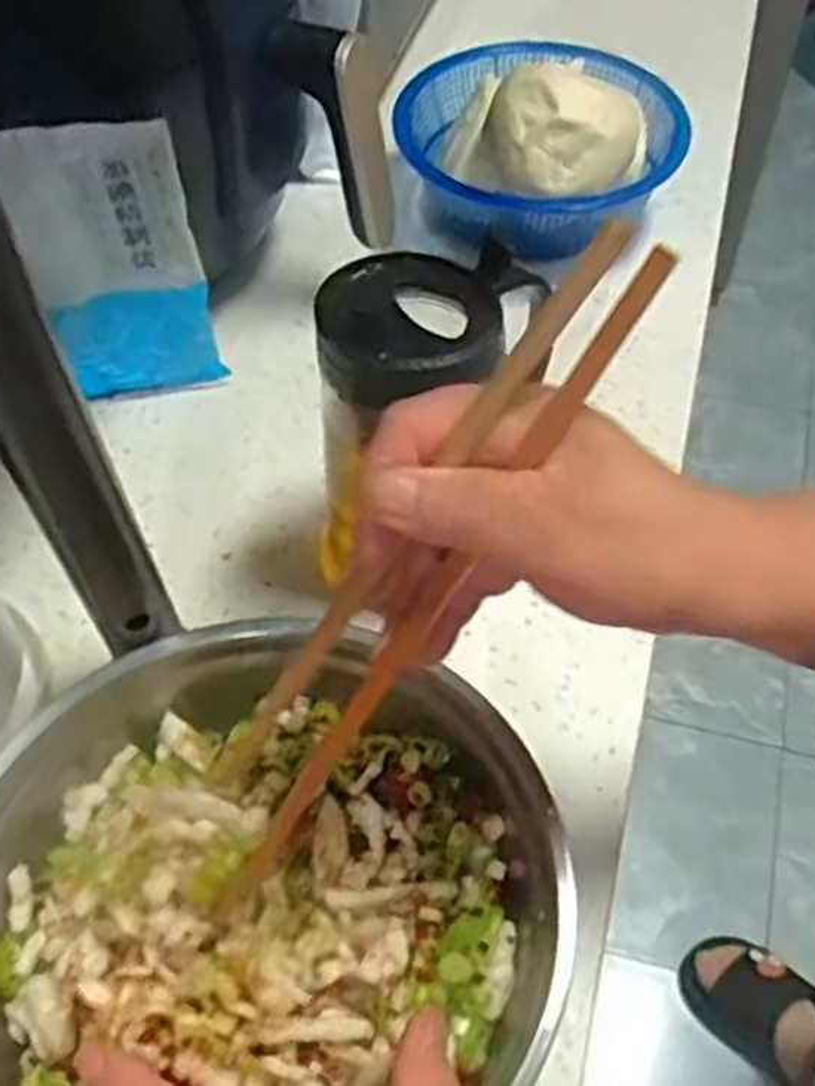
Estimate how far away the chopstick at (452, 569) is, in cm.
30.2
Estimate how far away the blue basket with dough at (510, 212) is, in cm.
63.4
